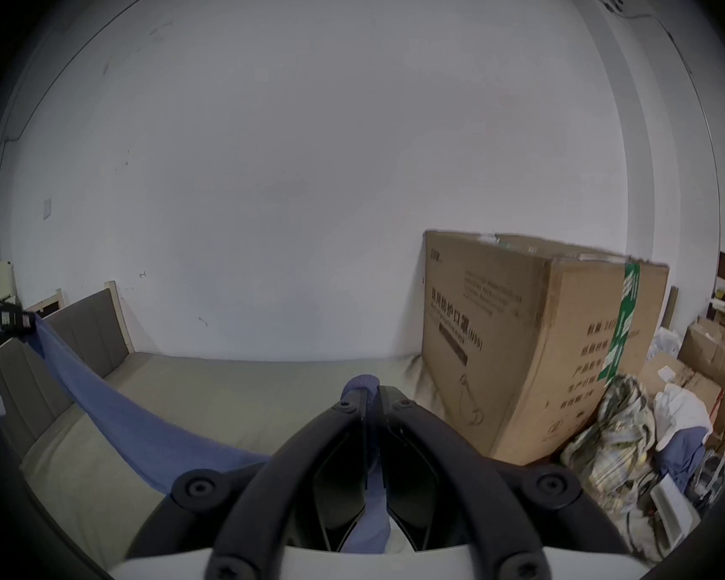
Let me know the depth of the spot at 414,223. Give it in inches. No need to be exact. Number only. 32
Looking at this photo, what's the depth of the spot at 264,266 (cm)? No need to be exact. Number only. 84
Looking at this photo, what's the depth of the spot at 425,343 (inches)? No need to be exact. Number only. 35
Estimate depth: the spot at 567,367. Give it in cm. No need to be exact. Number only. 30
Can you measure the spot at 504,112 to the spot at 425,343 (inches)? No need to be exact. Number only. 39
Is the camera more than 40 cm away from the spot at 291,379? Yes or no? Yes.
